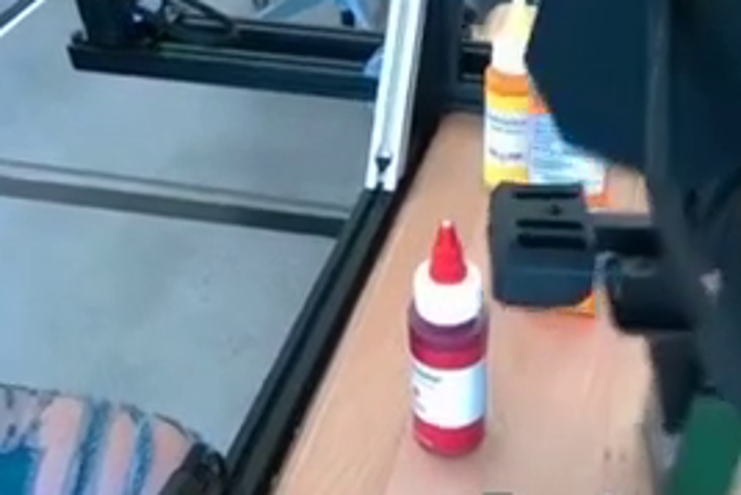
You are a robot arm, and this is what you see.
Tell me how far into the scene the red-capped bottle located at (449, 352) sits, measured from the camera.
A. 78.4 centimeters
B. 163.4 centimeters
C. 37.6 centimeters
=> C
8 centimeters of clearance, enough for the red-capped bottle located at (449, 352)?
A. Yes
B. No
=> A
